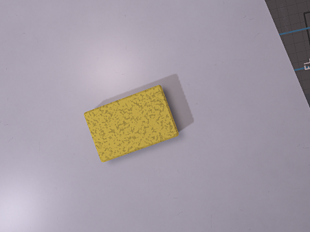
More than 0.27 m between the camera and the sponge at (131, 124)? yes
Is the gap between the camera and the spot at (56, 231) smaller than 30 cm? no
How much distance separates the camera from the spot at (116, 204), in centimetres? approximately 37.9 cm
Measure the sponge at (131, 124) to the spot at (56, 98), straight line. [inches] approximately 3.9 in
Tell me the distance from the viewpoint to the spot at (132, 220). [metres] approximately 0.379 m
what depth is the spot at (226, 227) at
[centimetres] approximately 37.7 cm
